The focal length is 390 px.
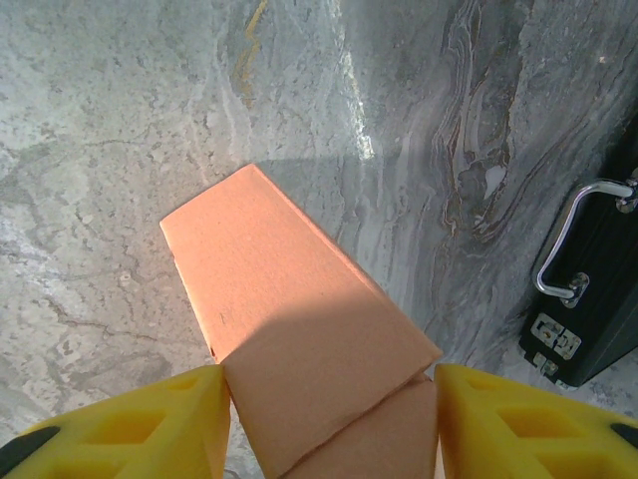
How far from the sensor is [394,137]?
17.7cm

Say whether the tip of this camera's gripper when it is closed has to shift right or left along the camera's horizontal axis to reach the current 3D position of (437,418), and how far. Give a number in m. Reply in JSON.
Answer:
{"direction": "right", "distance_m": 0.022}

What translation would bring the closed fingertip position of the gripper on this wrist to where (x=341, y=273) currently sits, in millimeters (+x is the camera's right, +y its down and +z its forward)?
(3, -26, 8)

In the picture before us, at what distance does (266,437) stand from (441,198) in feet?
0.560

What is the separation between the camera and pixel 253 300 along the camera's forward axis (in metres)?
0.101

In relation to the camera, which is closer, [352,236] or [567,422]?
[567,422]

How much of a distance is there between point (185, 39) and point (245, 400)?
0.102 meters

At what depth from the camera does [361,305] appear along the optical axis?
0.094 m

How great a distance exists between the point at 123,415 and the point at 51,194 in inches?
3.18

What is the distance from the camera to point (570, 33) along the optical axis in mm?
203

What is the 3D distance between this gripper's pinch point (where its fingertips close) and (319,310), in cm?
1.8

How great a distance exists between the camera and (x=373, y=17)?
14.2 centimetres

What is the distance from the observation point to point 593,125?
10.35 inches

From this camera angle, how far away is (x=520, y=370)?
0.473 metres

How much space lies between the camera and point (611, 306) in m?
0.313

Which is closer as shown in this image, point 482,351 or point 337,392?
point 337,392

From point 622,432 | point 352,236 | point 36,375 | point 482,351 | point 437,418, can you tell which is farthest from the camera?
point 482,351

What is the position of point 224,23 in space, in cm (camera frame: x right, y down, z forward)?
(-3.0, -6.6, 11.8)

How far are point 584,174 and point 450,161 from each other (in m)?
0.158

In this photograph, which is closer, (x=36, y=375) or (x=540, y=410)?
(x=540, y=410)

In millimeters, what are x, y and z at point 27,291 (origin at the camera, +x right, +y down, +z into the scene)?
(-99, 17, 129)

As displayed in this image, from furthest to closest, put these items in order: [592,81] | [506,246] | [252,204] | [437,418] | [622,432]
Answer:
[506,246] > [592,81] > [252,204] > [437,418] > [622,432]

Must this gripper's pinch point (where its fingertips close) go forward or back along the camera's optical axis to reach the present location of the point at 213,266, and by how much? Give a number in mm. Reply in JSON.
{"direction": "forward", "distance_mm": 20}

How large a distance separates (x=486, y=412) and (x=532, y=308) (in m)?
0.361

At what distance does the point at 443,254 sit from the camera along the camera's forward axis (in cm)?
24.9

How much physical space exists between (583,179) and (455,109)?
0.175 meters

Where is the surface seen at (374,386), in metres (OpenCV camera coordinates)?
(0.011, 0.031, 0.082)
